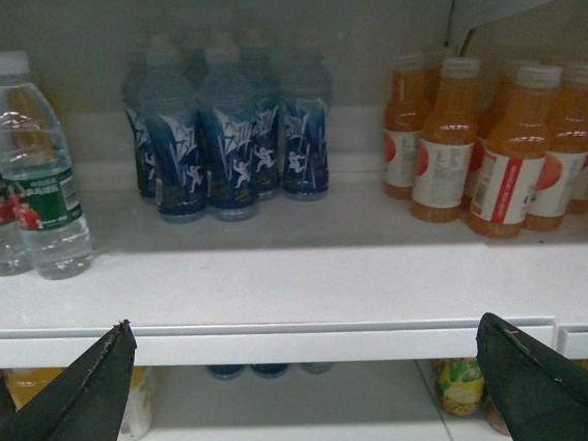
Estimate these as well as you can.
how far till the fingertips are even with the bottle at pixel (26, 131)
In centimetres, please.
Approx. 30.3 cm
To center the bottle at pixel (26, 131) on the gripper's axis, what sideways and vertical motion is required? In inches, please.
Left by 8.8 in, then down by 1.1 in
